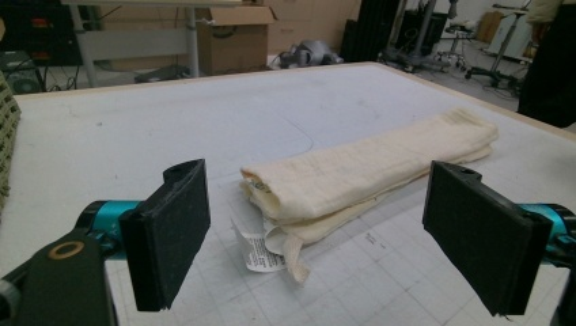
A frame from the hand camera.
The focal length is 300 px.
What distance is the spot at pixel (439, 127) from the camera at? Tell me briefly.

Around 13.4 in.

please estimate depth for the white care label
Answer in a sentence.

I'd say 7.3 in.

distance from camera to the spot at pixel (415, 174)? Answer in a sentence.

That's 9.9 in.

